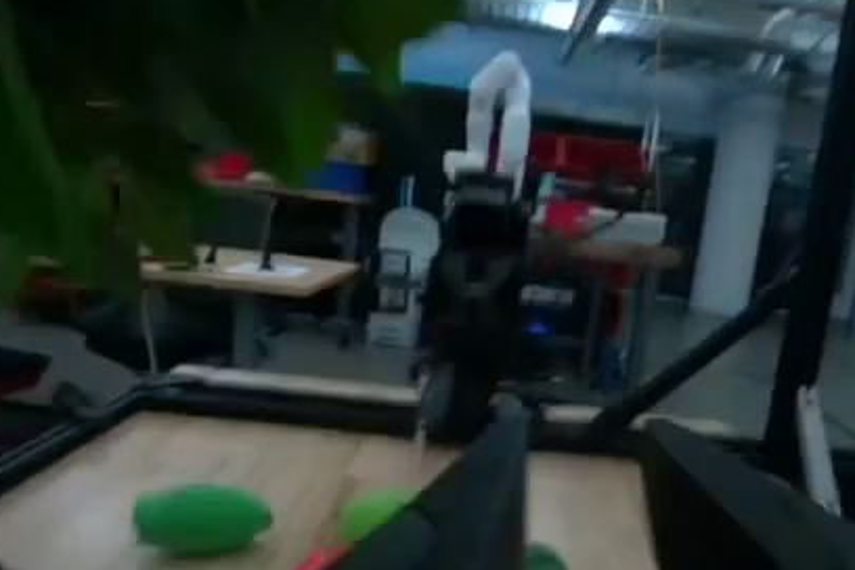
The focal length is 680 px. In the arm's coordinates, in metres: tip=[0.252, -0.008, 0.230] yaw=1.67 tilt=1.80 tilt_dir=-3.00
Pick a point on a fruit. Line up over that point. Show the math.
Fruit: pixel (198, 520)
Spot straight below the gripper: below the picture
Error right in the picture ≈ -0.217 m
Error up in the picture ≈ 0.343 m
Picture right, in the arm's axes = (cos(yaw), sin(yaw)) = (cos(1.67), sin(1.67)) = (-0.099, 0.995)
Picture up, in the arm's axes = (-sin(yaw), cos(yaw)) = (-0.995, -0.099)
Move = error right × picture right + error up × picture up = -0.217 × (-0.099, 0.995) + 0.343 × (-0.995, -0.099) = (-0.320, -0.250) m
Target = tip + move = (0.252, -0.008) + (-0.320, -0.250) = (-0.068, -0.258) m
Distance to move = √((-0.320)² + (-0.250)²) = 0.406 m
Lined up before the move (within 0.02 m)? 0.406 ≥ 0.02, so no
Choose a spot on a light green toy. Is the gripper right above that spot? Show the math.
Light green toy: pixel (361, 510)
Spot straight below the gripper: below the picture
Error right in the picture ≈ -0.114 m
Error up in the picture ≈ 0.388 m
Picture right, in the arm's axes = (cos(yaw), sin(yaw)) = (cos(1.67), sin(1.67)) = (-0.099, 0.995)
Picture up, in the arm's axes = (-sin(yaw), cos(yaw)) = (-0.995, -0.099)
Move = error right × picture right + error up × picture up = -0.114 × (-0.099, 0.995) + 0.388 × (-0.995, -0.099) = (-0.375, -0.152) m
Target = tip + move = (0.252, -0.008) + (-0.375, -0.152) = (-0.123, -0.160) m
Distance to move = √((-0.375)² + (-0.152)²) = 0.405 m
Lined up (within 0.02 m)? 0.405 ≥ 0.02, so no
